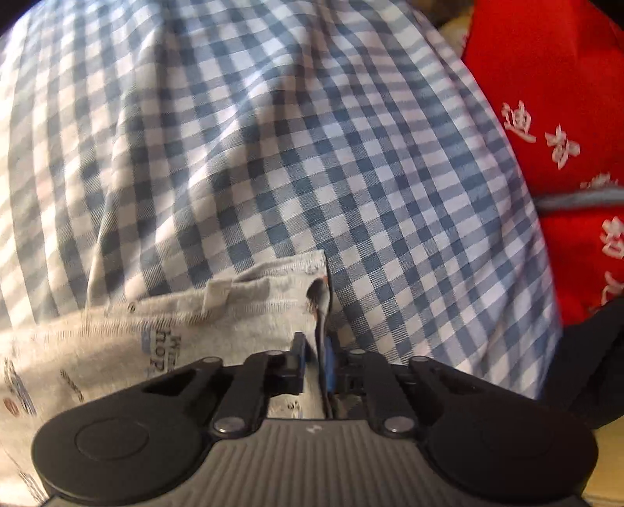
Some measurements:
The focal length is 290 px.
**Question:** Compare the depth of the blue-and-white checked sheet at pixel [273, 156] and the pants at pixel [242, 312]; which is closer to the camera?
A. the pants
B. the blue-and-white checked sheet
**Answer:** A

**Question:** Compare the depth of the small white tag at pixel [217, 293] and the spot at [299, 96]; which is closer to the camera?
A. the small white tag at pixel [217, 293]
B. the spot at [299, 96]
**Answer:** A

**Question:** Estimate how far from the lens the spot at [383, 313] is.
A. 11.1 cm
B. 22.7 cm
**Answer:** B

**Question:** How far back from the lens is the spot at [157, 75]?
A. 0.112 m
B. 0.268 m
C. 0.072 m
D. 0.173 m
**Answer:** D

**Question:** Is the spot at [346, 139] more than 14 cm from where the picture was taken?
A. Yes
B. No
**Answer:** A

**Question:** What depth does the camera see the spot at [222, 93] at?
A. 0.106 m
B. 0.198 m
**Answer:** B

